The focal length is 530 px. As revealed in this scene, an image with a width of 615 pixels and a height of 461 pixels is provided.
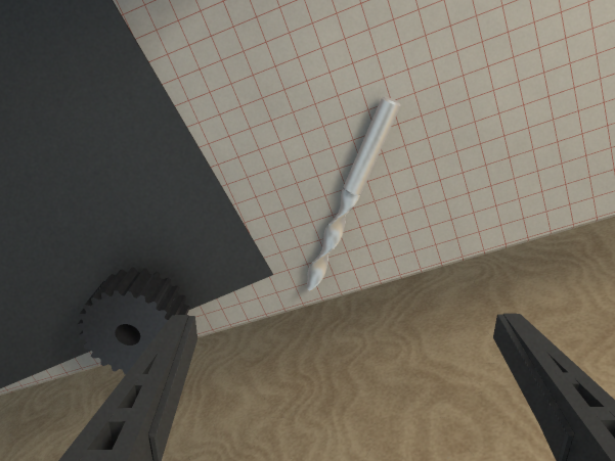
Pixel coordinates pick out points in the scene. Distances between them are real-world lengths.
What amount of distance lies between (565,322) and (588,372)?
61 mm

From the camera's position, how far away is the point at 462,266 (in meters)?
0.573

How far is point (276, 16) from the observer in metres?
0.176

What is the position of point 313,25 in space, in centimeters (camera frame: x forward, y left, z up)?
(17.7, -0.2, 6.8)

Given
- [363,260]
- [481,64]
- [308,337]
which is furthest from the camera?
[308,337]

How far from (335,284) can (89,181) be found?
105mm

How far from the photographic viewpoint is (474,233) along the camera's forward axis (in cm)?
20.4

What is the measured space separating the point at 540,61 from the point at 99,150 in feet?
0.522

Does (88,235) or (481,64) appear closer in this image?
(481,64)

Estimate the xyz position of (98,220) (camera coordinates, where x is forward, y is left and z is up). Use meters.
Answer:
(0.209, 0.083, 0.004)

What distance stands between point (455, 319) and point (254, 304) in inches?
12.64

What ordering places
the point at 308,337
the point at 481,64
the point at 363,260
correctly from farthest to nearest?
the point at 308,337
the point at 363,260
the point at 481,64

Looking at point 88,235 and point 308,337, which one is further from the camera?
point 308,337

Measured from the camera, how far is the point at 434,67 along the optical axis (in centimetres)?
18.0

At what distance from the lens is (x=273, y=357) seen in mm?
548

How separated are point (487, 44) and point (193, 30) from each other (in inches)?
3.88

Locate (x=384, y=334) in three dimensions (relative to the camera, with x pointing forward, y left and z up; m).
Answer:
(0.514, -0.075, -0.102)

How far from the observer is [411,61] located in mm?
180

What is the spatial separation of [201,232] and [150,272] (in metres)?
0.029

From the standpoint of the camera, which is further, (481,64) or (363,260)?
(363,260)

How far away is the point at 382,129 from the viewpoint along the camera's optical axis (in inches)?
7.19

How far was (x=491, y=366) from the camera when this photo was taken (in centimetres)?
42.6

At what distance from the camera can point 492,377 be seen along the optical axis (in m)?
0.415
